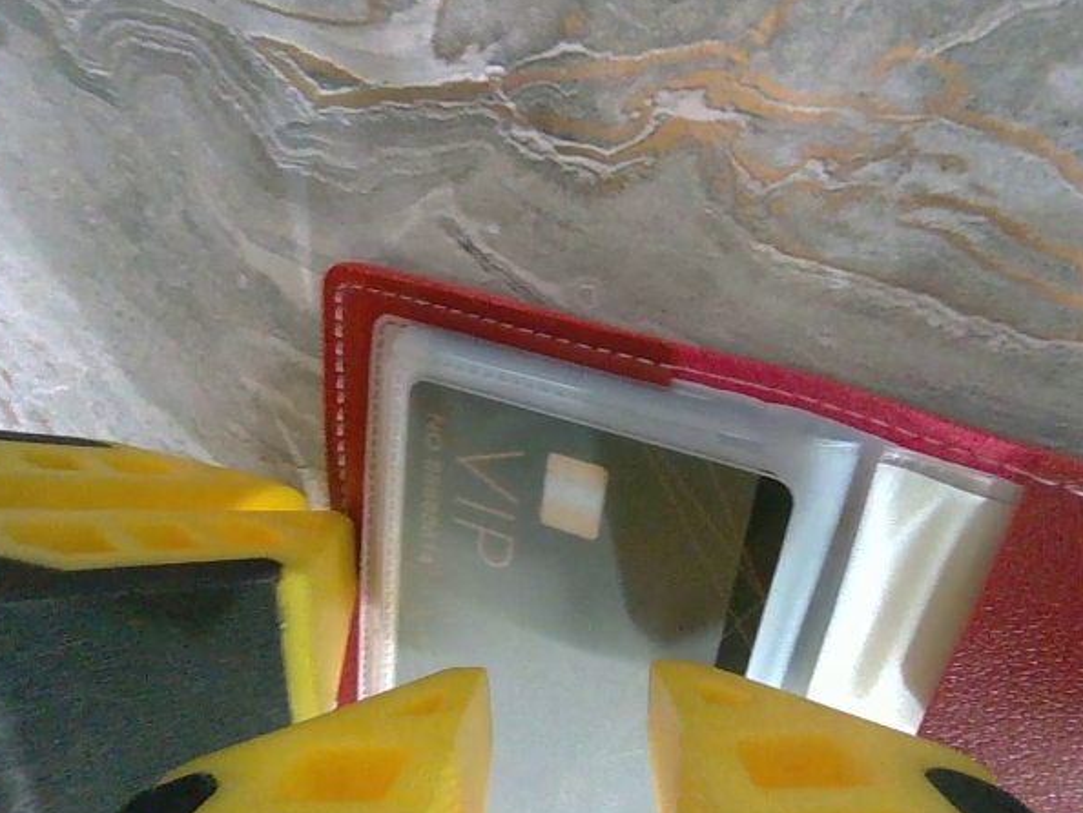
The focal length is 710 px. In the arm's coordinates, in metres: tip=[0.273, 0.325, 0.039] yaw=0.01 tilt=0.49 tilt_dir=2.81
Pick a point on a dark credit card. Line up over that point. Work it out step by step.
Dark credit card: pixel (633, 575)
Where the gripper would land: (626, 623)
Error right in the image ~ 0.001 m
Error up in the image ~ 0.009 m
Image right, in the arm's axes = (cos(yaw), sin(yaw)) = (cos(0.01), sin(0.01)) = (1.000, 0.010)
Image up, in the arm's axes = (-sin(yaw), cos(yaw)) = (-0.010, 1.000)
Move = error right * image right + error up * image up = 0.001 * (1.000, 0.010) + 0.009 * (-0.010, 1.000) = (0.001, 0.009) m
New position = tip + move = (0.273, 0.325) + (0.001, 0.009) = (0.274, 0.334) m
Length of the move = sqrt(0.001**2 + 0.009**2) = 0.009 m
Lined up before moving (within 0.02 m)? 0.009 < 0.02, so yes
